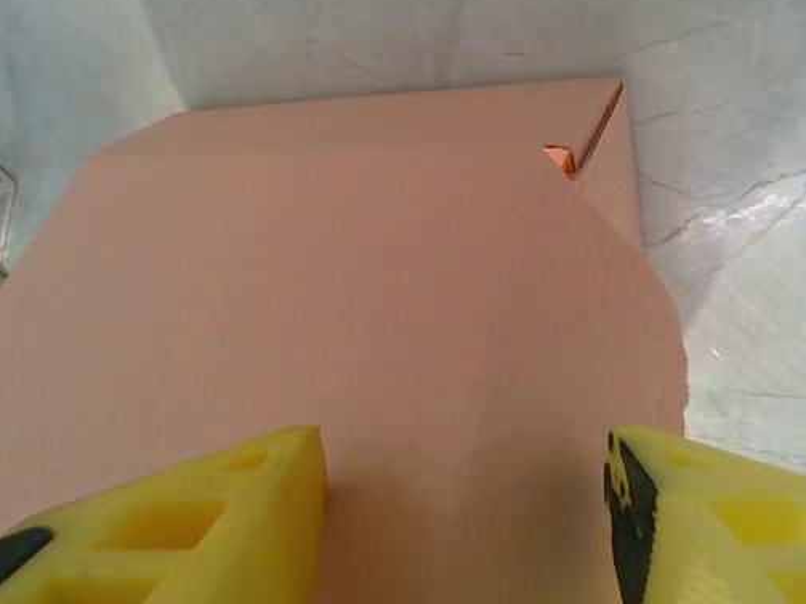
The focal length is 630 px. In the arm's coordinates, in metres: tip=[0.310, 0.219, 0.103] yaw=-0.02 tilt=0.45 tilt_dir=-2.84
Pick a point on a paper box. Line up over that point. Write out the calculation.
Paper box: at (380, 271)
Where the gripper would land: (462, 459)
Offset right in the image ≈ -0.028 m
Offset up in the image ≈ 0.007 m
Image right, in the arm's axes = (cos(yaw), sin(yaw)) = (cos(-0.02), sin(-0.02)) = (1.000, -0.020)
Image up, in the arm's axes = (-sin(yaw), cos(yaw)) = (0.020, 1.000)
Move = offset right × image right + offset up × image up = -0.028 × (1.000, -0.020) + 0.007 × (0.020, 1.000) = (-0.028, 0.008) m
New position = tip + move = (0.310, 0.219) + (-0.028, 0.008) = (0.282, 0.227) m
Distance to move = √((-0.028)² + 0.008²) = 0.029 m
Lined up before the move (within 0.02 m)? 0.029 ≥ 0.02, so no
